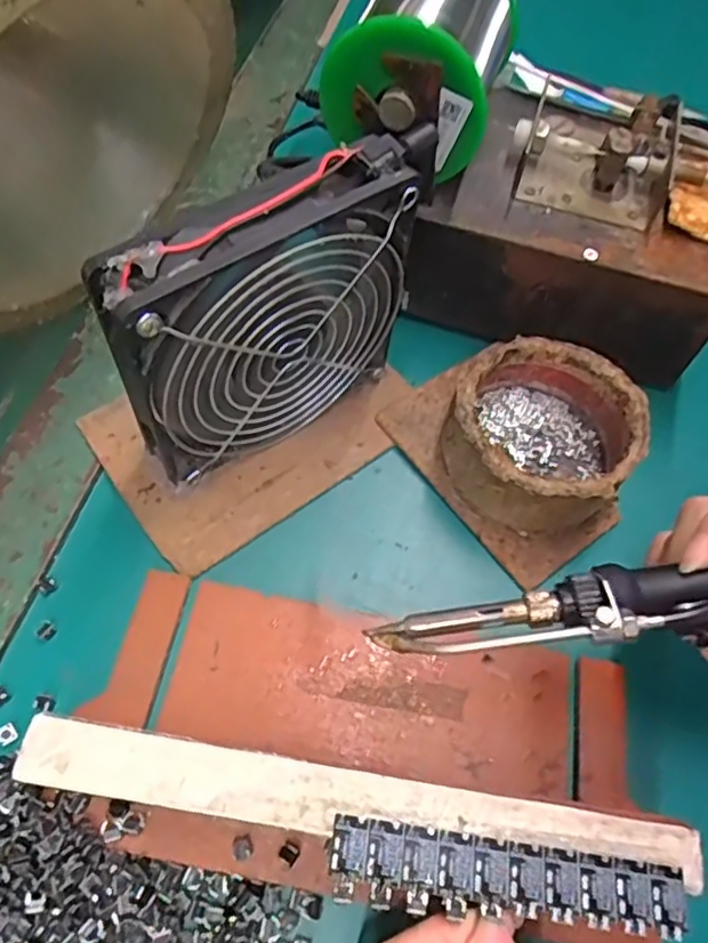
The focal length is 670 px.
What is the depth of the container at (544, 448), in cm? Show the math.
Edge pixels: (438, 438), (649, 438)
Physical size ≈ 9.6 cm
Size in pixels = 649 - 438 = 211 px
Depth = focal length · physical size / size in pixels = 670 · 9.6 / 211 = 30.5 cm
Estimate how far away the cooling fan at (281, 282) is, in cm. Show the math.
Edge pixels: (83, 283), (436, 128)
Physical size ≈ 15.4 cm
Size in pixels = √((436 - 83)² + (283 - 128)²) = 386 px
Depth = focal length · physical size / size in pixels = 670 · 15.4 / 386 = 26.7 cm
